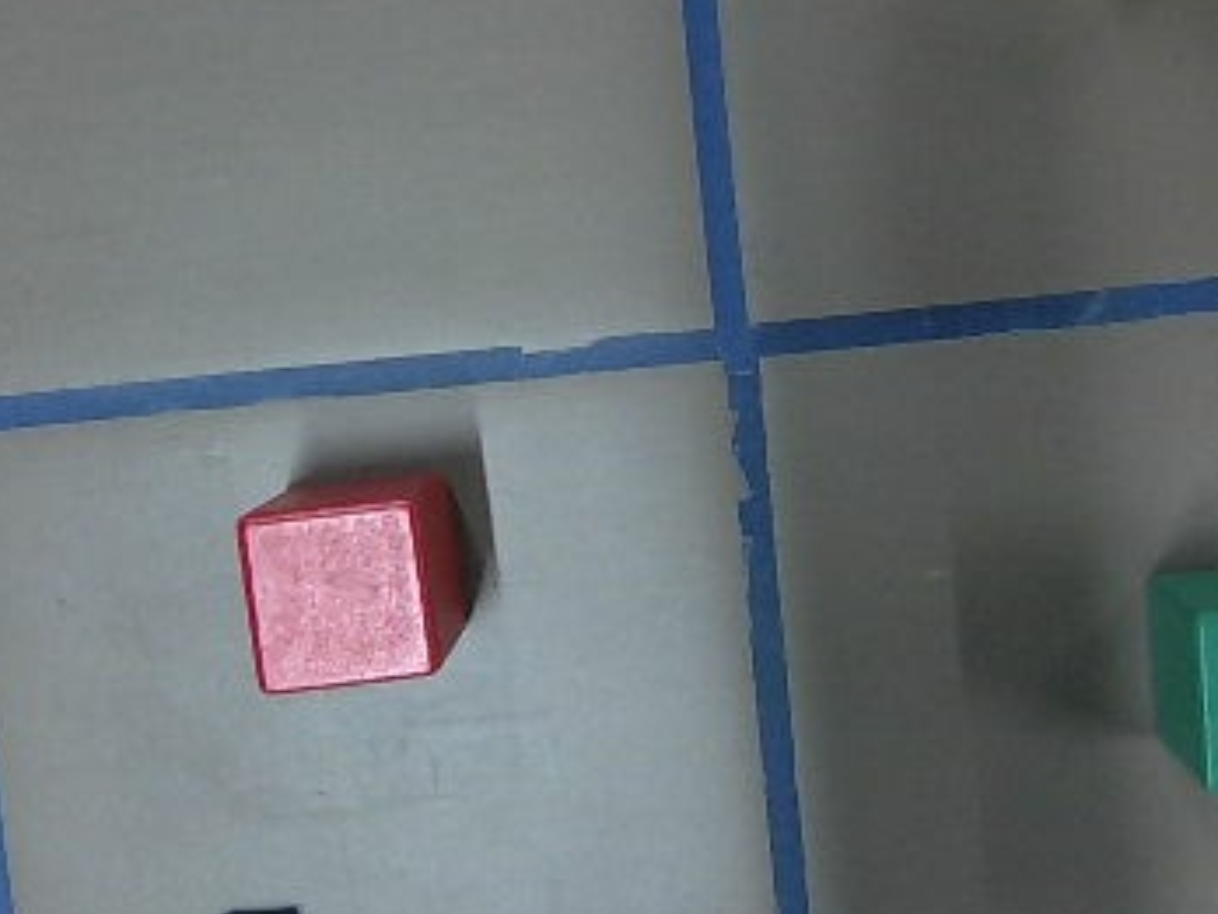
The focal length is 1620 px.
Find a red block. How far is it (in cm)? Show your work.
Location: (355, 565)
Endpoints: (246, 597), (464, 567)
Size in pixels = sqrt((464 - 246)^2 + (597 - 567)^2) = 220 px
Real size: about 6.3 cm
Depth = focal length * real size / size in pixels = 1620 * 6.3 / 220 = 46.4 cm
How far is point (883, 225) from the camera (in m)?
0.470
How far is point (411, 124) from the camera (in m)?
0.471
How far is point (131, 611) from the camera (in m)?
0.486
